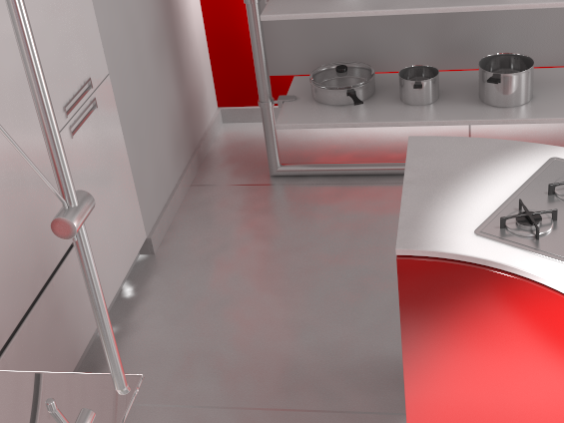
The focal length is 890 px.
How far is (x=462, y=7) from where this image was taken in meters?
3.50

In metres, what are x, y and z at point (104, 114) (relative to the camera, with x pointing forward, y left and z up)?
(3.42, 0.68, 0.38)

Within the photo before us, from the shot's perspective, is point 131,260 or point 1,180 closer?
point 1,180

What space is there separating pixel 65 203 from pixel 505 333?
5.67 ft

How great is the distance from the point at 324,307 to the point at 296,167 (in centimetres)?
106

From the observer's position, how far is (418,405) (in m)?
2.47

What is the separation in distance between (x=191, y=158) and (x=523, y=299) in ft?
8.57

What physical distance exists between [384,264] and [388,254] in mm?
72

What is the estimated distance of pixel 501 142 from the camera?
260 centimetres

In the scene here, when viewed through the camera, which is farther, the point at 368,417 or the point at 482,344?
the point at 368,417

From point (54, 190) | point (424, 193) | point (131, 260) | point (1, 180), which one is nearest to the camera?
point (54, 190)

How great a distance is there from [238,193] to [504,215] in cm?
218

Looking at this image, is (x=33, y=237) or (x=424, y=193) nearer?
(x=424, y=193)

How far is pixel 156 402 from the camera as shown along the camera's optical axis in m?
3.12

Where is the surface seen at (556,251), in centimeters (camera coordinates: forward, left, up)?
(210, -66, -10)

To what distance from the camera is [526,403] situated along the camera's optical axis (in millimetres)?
2272

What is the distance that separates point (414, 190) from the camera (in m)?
2.43

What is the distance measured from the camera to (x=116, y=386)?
76cm

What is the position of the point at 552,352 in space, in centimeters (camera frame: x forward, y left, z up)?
(212, -65, -34)

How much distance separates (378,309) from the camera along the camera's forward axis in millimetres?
3404

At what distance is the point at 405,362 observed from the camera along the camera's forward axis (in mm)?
2392

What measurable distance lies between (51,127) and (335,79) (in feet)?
11.4

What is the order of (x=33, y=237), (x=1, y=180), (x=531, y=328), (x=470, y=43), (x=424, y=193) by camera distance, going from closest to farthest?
(x=531, y=328) < (x=424, y=193) < (x=1, y=180) < (x=33, y=237) < (x=470, y=43)
